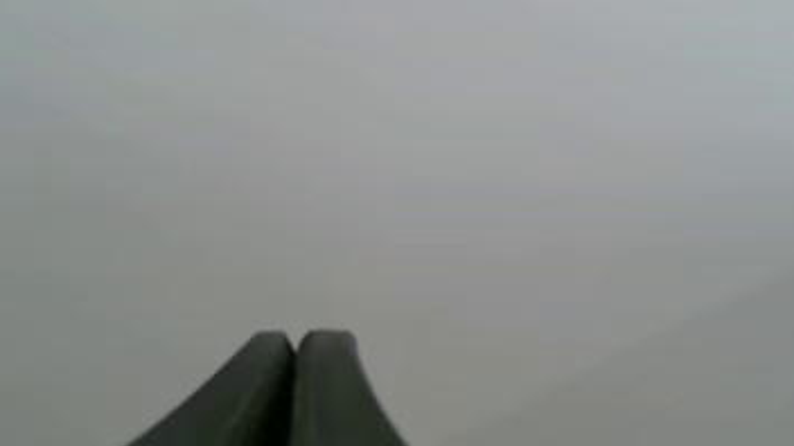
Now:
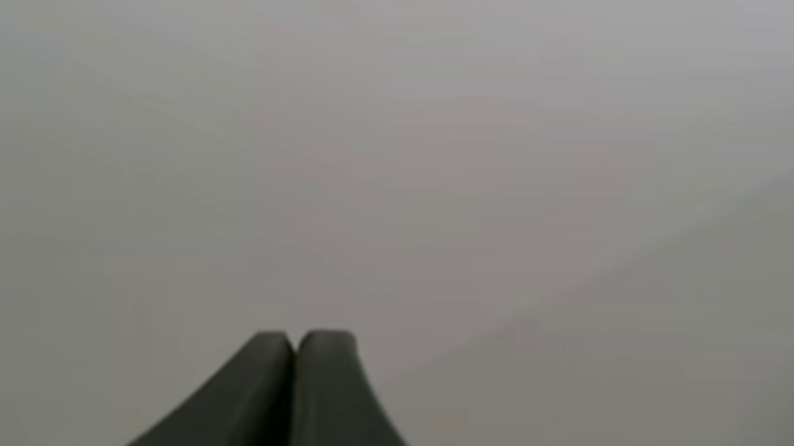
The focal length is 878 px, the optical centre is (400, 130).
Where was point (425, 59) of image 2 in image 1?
[427, 140]
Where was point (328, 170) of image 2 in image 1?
[326, 252]
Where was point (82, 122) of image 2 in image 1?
[73, 199]
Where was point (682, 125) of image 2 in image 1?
[690, 210]
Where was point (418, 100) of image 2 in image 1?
[420, 181]
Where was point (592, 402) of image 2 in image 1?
out of view
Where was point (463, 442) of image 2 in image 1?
out of view
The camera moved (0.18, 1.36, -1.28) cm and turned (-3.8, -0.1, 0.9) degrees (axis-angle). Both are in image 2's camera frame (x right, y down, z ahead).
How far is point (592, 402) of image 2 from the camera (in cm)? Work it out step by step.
In image 1: out of view, so can't triangulate
Depth by eye ≈ 55.0 cm
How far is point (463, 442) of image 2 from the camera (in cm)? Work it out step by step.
In image 1: out of view, so can't triangulate
Depth by eye ≈ 54.7 cm
